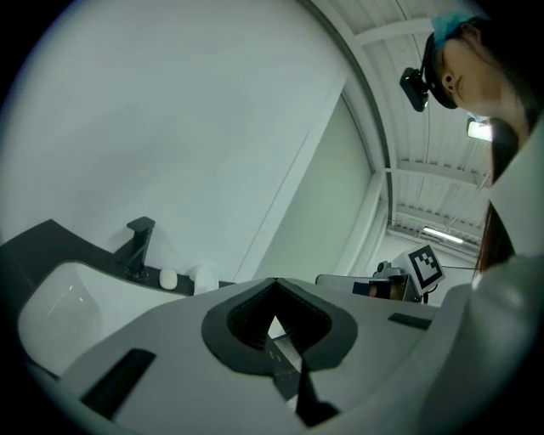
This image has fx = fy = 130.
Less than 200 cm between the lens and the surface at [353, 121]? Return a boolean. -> true
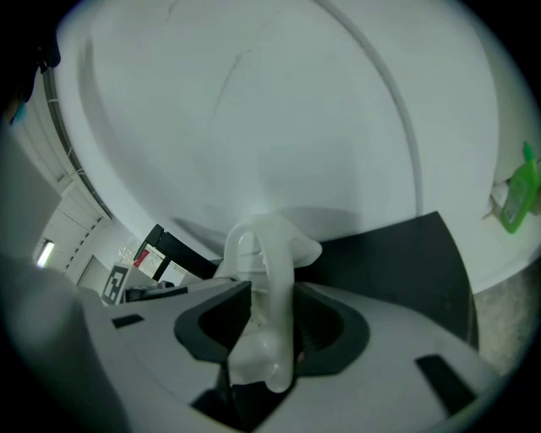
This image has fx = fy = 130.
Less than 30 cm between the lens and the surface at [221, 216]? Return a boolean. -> true
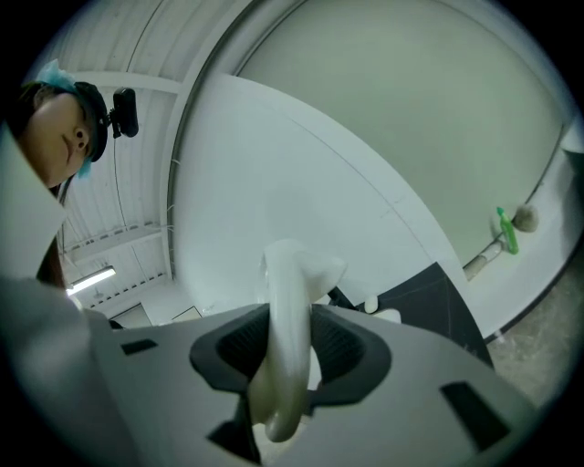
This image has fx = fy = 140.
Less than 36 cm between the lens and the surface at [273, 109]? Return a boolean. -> false
